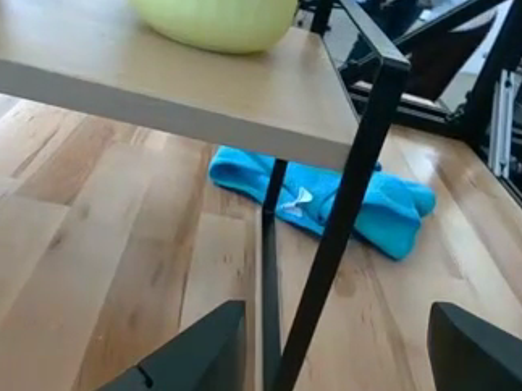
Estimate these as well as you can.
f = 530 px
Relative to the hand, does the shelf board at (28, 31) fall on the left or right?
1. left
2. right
1
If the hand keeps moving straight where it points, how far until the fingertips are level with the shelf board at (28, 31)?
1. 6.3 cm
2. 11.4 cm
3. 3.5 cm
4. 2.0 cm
2
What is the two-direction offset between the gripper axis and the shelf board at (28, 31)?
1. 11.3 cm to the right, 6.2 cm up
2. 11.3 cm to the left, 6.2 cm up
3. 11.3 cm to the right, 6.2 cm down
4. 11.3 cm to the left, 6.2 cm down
2
